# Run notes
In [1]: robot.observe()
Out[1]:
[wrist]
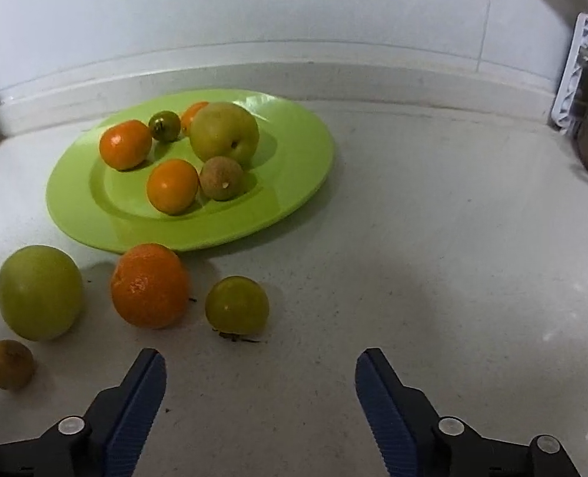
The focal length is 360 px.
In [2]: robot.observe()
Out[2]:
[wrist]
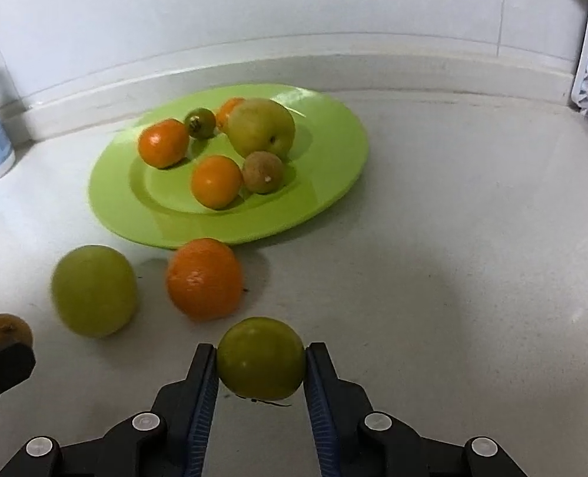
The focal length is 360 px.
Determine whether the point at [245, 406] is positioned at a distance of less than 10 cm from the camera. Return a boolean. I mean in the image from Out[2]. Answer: False
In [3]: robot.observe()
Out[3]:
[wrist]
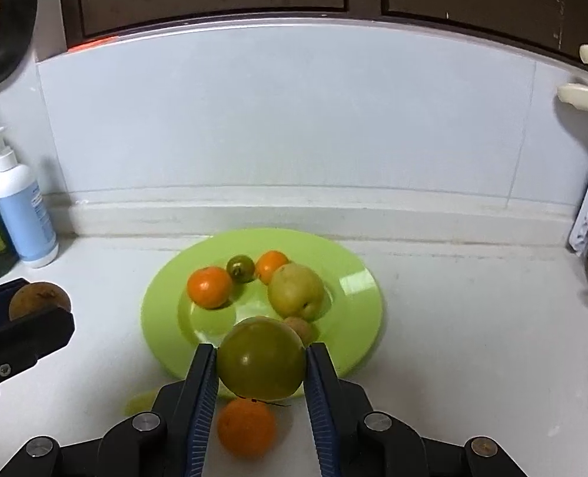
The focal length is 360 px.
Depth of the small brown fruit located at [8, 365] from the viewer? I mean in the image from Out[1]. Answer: The depth is 12.7 cm.
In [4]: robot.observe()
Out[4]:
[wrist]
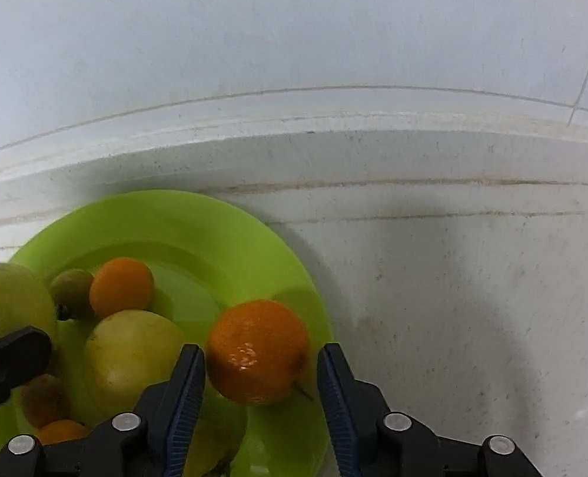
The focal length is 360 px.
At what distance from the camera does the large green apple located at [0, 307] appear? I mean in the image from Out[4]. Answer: Estimated at 10.0 cm.
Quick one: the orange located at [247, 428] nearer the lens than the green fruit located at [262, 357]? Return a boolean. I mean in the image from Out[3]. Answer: False
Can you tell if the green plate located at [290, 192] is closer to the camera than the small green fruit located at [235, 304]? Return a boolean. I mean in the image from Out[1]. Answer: False
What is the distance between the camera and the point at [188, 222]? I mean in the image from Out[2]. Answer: 22.4 cm or so.
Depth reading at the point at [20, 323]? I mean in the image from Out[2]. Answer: 11.7 cm.
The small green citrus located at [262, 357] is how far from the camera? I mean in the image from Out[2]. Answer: The camera is 10.6 cm from the small green citrus located at [262, 357].
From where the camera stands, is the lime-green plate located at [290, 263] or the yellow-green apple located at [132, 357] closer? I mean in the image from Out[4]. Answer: The yellow-green apple is nearer the lens.
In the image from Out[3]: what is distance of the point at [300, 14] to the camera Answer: Depth: 37.1 cm.
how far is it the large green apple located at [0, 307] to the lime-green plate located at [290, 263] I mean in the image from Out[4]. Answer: ~13.0 cm
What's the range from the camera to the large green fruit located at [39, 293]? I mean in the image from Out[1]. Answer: It's about 13.7 cm away.
